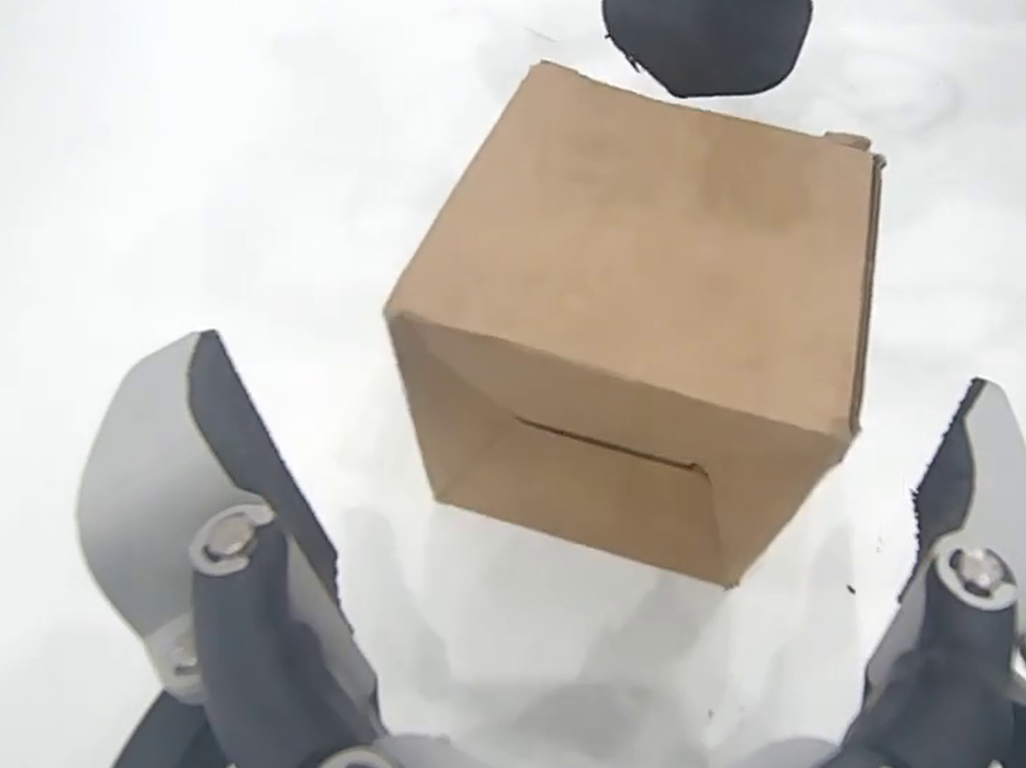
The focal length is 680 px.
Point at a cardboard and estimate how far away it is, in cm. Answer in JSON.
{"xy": [626, 317], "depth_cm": 11.6}
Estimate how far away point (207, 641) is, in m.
0.069
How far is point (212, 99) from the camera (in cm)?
26.3
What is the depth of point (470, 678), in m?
0.153
